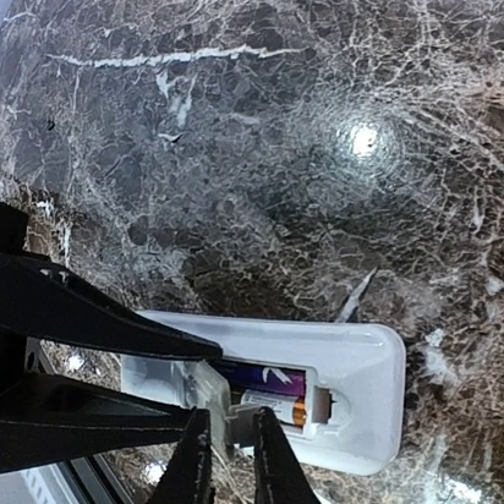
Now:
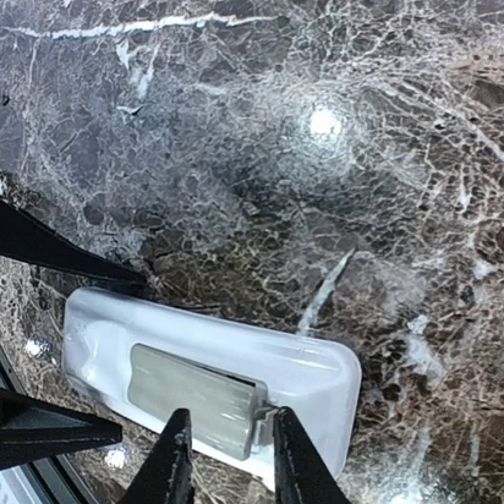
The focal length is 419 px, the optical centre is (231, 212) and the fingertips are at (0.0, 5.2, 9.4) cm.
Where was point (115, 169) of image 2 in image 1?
[157, 193]
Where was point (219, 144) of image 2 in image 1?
[254, 171]
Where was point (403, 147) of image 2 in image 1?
[421, 172]
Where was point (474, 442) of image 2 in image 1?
[486, 449]
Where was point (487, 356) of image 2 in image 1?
[499, 368]
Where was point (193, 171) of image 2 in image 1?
[230, 196]
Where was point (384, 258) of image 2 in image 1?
[404, 276]
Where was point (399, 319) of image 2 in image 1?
[417, 333]
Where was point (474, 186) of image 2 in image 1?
[486, 207]
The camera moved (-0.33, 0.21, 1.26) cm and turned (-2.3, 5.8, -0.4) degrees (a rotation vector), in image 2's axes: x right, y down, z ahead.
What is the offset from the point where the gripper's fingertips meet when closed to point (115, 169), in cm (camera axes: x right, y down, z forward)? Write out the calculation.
Same point in image 1: (157, 193)
Lens distortion: small
Corrected for the turn = (157, 193) rotated by (2.3, -5.8, 0.4) degrees = (112, 175)
Disparity in y = 175 - 169 = 6 px, too small to triangulate
Depth by eye ≈ 19.3 cm
Right of the camera ≈ -5.5 cm
Down from the camera ≈ -2.0 cm
Offset = (right, down, depth) - fingertips = (-5.5, -2.0, 19.3) - (0.0, 5.2, 9.4) = (-5.5, -7.2, 9.9) cm
Would closing now pinch that exact spot? no
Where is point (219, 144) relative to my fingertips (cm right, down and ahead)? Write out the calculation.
Same point in image 1: (254, 171)
Lens distortion: small
Corrected for the turn = (254, 171) rotated by (2.3, -5.8, 0.4) degrees = (212, 154)
Disparity in y = 154 - 144 = 10 px
Pixels from centre = 154 - 212 = -58 px
Depth = (focal length * move down - pixels from centre * move ahead) / disparity = (419 * 0.21 - (-58) * 1.26) / 10 = (87.99 - (-73.08)) / 10 = 161.07 / 10 = 16.1 cm
Right of the camera = (x - centre x) * depth / focal length = (219 - 231) * 16.1 / 419 = -0.5 cm
Down from the camera = (y - centre y) * depth / focal length = (144 - 212) * 16.1 / 419 = -2.6 cm
Offset = (right, down, depth) - fingertips = (-0.5, -2.6, 16.1) - (0.0, 5.2, 9.4) = (-0.5, -7.8, 6.7) cm
Would closing now pinch that exact spot? no
